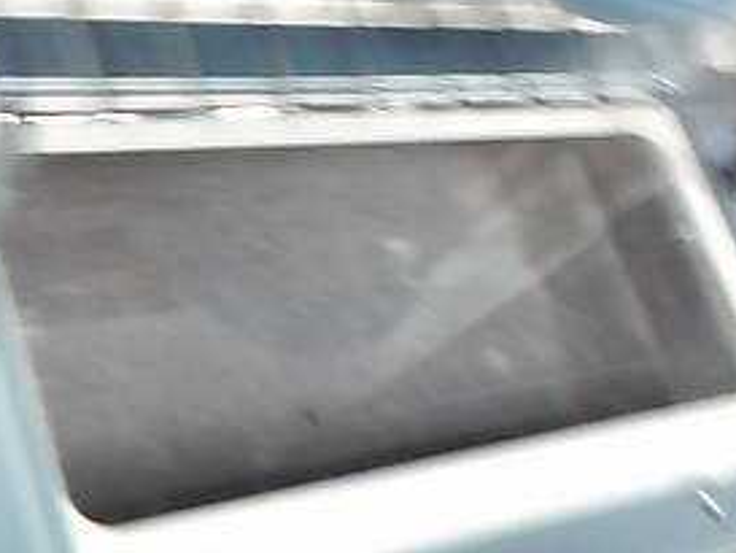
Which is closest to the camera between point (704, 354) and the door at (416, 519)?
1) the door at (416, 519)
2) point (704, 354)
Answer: 1
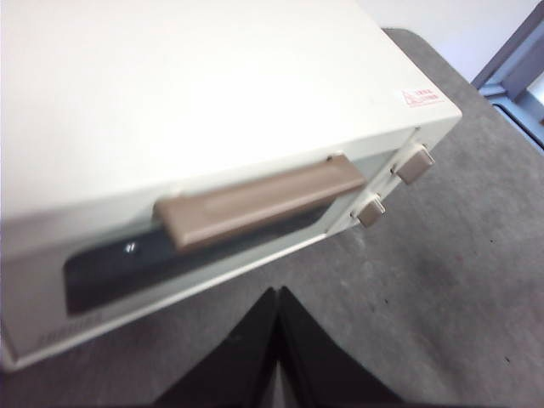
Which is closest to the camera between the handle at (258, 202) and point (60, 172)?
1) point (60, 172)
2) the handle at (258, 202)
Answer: 1
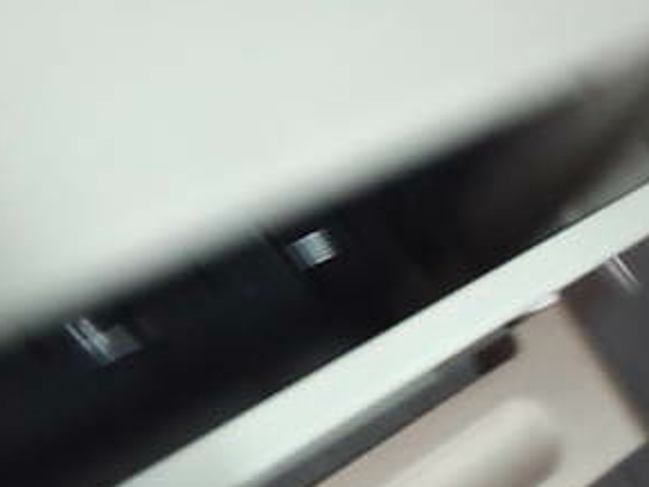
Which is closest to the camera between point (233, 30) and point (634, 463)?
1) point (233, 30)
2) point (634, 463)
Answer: 1
